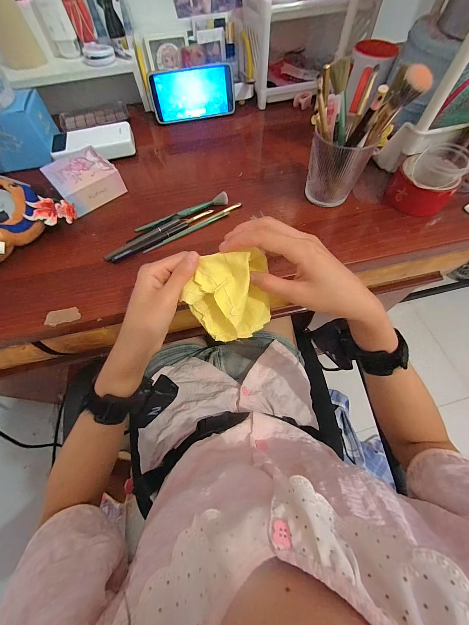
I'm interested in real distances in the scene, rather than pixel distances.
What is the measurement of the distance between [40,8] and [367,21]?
1.966 feet

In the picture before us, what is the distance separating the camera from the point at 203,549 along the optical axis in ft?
0.55

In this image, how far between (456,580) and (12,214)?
0.55 m

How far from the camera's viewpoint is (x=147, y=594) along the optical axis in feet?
0.52

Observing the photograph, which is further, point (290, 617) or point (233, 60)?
point (233, 60)

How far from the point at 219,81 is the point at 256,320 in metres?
0.52

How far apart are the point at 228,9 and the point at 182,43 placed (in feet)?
0.38

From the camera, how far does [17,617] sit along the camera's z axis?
0.587 ft

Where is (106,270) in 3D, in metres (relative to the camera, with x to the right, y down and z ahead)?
(-0.187, -0.062, 0.356)

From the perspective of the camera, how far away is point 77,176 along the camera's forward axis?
38.5 centimetres

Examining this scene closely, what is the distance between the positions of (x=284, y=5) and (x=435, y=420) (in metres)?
0.70

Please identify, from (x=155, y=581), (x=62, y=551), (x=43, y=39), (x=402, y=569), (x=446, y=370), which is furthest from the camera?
(x=446, y=370)

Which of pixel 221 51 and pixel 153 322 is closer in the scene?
pixel 153 322

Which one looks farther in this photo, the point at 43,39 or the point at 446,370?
the point at 446,370

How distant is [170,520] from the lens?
0.722 ft

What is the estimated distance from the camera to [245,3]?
0.48 meters

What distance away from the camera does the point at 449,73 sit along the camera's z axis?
11.87 inches

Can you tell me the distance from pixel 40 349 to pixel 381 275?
610mm

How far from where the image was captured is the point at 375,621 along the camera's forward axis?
13.4 centimetres

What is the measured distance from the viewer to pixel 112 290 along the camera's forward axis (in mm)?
357

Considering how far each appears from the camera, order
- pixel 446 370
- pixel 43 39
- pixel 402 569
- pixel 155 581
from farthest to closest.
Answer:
1. pixel 446 370
2. pixel 43 39
3. pixel 155 581
4. pixel 402 569

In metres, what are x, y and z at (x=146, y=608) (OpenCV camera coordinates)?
(-0.055, 0.185, 0.152)

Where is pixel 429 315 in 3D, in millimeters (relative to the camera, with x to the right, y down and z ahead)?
(877, 14, 1095)
